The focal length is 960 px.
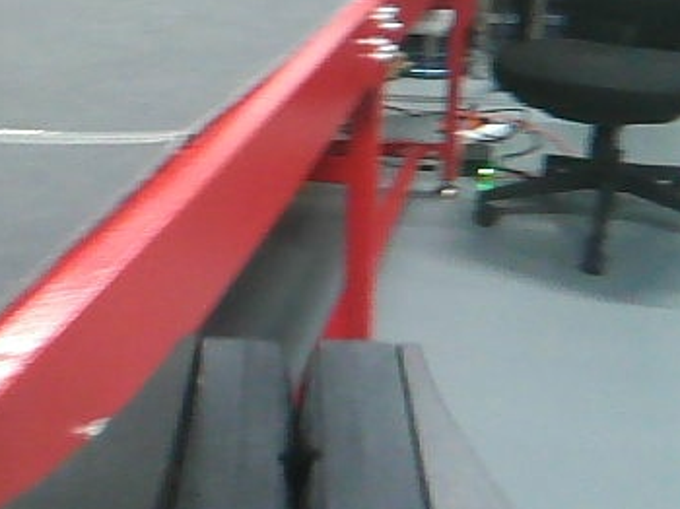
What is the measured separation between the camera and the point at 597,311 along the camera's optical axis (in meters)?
2.151

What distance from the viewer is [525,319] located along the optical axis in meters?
2.123

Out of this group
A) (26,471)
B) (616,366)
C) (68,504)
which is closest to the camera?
(68,504)

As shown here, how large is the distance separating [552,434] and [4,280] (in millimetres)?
1413

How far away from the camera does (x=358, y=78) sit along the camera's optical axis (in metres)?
0.940

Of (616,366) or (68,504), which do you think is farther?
(616,366)

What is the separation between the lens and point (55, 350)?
1.374ft

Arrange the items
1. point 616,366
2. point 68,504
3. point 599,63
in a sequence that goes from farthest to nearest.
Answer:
point 599,63
point 616,366
point 68,504

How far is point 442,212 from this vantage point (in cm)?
269.0

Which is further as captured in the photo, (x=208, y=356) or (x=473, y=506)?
(x=208, y=356)

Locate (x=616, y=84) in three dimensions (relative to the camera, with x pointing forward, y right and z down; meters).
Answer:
(2.132, 0.605, -0.375)

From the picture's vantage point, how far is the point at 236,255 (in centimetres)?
68.4

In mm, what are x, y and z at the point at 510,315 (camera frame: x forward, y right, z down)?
(2132, 370, 132)

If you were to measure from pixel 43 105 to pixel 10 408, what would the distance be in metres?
0.456

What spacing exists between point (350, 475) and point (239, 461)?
0.011 metres

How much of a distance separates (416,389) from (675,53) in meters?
2.485

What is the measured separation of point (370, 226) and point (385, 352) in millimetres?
1266

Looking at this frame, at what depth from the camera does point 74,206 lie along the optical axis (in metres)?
0.559

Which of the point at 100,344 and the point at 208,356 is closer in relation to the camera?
the point at 208,356

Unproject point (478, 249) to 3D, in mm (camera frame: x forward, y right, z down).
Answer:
(2452, 350, -14)

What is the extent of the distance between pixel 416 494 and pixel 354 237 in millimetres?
1302

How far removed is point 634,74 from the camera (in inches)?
86.75

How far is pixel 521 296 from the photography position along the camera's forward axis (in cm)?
222.2
